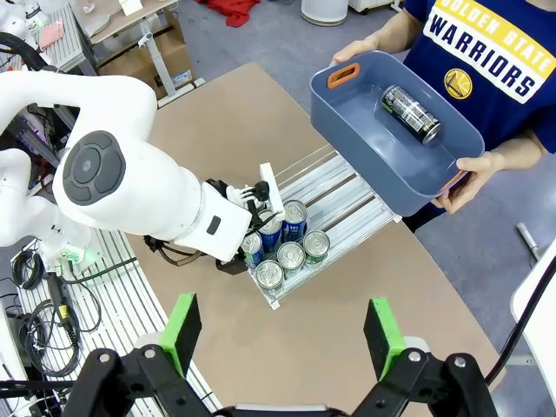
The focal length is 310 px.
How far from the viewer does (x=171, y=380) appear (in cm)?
8.1

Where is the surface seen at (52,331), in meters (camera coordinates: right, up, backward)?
(-0.713, -0.366, -0.766)

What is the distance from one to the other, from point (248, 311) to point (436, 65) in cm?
67.6

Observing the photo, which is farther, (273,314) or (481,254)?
(481,254)

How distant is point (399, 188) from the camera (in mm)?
437

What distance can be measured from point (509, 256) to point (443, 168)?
1655 mm

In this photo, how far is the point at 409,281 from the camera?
68.1 centimetres

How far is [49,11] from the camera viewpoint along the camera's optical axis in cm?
154.4

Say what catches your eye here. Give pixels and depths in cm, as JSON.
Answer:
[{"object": "blue-grey plastic bin", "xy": [347, 104], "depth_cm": 58.7}, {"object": "black can", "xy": [410, 114], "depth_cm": 50.9}]

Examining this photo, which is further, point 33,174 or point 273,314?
point 33,174

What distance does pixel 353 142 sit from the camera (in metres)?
0.48

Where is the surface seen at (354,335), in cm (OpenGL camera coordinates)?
(16.9, -26.3, -64.4)

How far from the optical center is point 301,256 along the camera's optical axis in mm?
567

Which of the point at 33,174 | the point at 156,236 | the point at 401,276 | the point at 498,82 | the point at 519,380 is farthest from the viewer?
the point at 33,174

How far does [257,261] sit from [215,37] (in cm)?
231.9

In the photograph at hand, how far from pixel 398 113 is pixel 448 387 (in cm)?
53.6

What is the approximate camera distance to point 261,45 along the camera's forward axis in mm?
2193

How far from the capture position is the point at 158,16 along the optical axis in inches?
72.65
